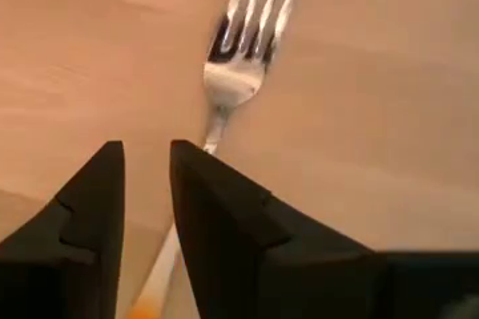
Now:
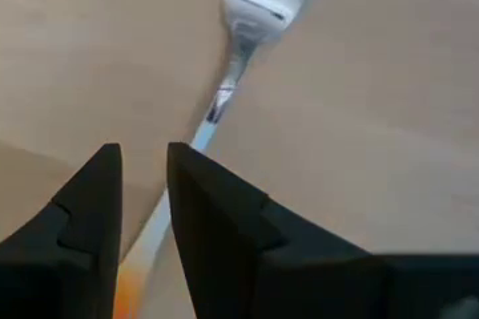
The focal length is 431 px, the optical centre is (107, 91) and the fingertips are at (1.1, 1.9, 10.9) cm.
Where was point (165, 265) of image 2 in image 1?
[176, 297]
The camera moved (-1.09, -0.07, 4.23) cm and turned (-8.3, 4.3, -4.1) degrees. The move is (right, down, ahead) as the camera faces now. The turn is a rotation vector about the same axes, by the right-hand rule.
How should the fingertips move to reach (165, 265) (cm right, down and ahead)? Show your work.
Match in image 1: (176, 297)
Lens distortion: small
Corrected for the turn = (176, 297) rotated by (8.3, -4.3, 4.1) degrees = (128, 227)
Disparity in y = 227 - 265 = -38 px
Pixels from centre = 227 - 91 = 136 px
Depth = (focal length * move down - pixels from centre * move ahead) / disparity = (431 * (-0.07) - 136 * 4.23) / (-38) = (-30.17 - 575.28) / (-38) = -605.45 / (-38) = 15.9 cm
Right of the camera = (x - centre x) * depth / focal length = (165 - 107) * 15.9 / 431 = 2.1 cm
Down from the camera = (y - centre y) * depth / focal length = (265 - 91) * 15.9 / 431 = 6.4 cm
From the fingertips = (right, down, depth) - fingertips = (2.1, 6.4, 15.9) - (1.1, 1.9, 10.9) = (1.0, 4.5, 5.0) cm
Between the fingers? no
